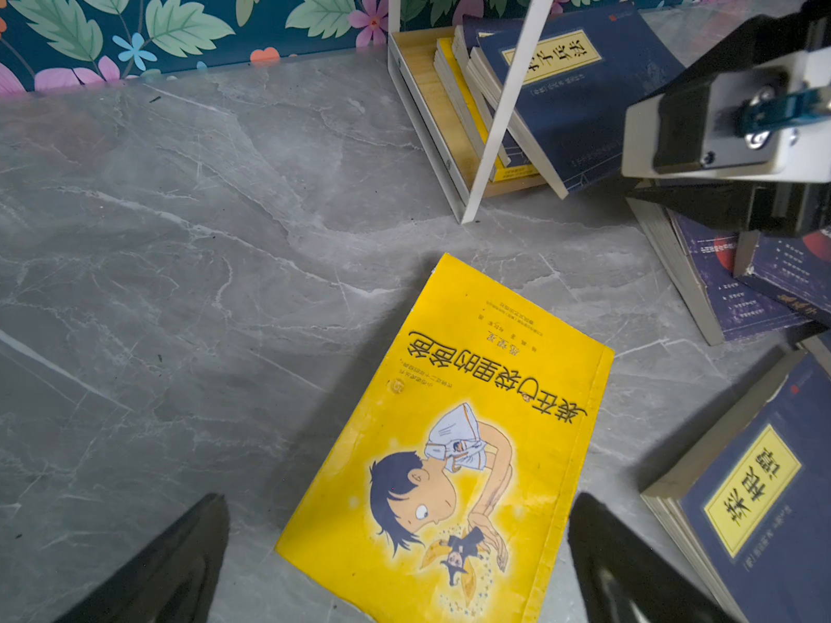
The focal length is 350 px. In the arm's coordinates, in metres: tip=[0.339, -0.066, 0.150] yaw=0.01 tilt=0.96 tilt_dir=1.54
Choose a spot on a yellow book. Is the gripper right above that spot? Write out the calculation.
Yellow book: at (461, 421)
Going straight down, the gripper lands at: (385, 516)
Offset right in the image ≈ 0.047 m
Offset up in the image ≈ 0.050 m
Image right, in the arm's axes = (cos(yaw), sin(yaw)) = (cos(0.01), sin(0.01)) = (1.000, 0.010)
Image up, in the arm's axes = (-sin(yaw), cos(yaw)) = (-0.010, 1.000)
Move = offset right × image right + offset up × image up = 0.047 × (1.000, 0.010) + 0.050 × (-0.010, 1.000) = (0.046, 0.050) m
New position = tip + move = (0.339, -0.066) + (0.046, 0.050) = (0.385, -0.016) m
Distance to move = √(0.046² + 0.050²) = 0.068 m
Lined up (within 0.02 m)? 0.068 ≥ 0.02, so no
